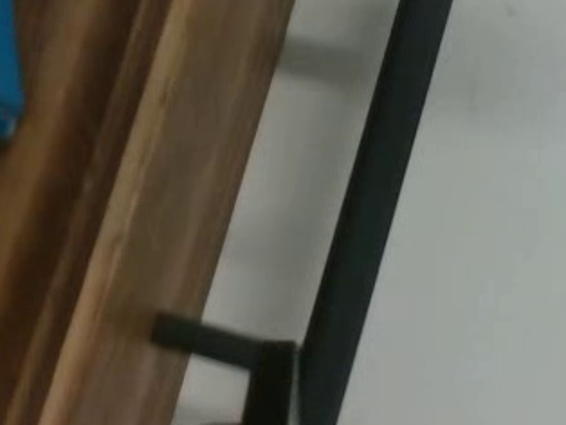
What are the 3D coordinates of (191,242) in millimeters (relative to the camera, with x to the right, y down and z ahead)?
(-27, 9, 328)

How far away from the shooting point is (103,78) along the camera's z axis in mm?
249

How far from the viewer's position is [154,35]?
10.00 inches

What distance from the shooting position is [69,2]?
24.8 centimetres

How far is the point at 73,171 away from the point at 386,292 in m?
0.152

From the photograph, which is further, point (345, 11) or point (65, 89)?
point (345, 11)

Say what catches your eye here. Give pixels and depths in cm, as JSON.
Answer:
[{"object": "black bar handle", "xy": [386, 143], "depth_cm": 29.0}]

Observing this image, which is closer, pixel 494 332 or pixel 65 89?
pixel 65 89

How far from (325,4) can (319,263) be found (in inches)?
3.67

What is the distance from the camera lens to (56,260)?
0.247 m

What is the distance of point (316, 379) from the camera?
0.290 m

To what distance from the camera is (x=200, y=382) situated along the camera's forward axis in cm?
37.3

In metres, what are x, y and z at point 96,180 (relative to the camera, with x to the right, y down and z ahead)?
(-0.042, -0.007, 0.250)

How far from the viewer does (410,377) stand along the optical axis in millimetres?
364

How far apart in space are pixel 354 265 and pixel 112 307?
0.065 meters

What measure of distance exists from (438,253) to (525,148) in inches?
1.84

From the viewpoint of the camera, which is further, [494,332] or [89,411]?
[494,332]

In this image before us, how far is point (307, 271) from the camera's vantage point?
37.5cm
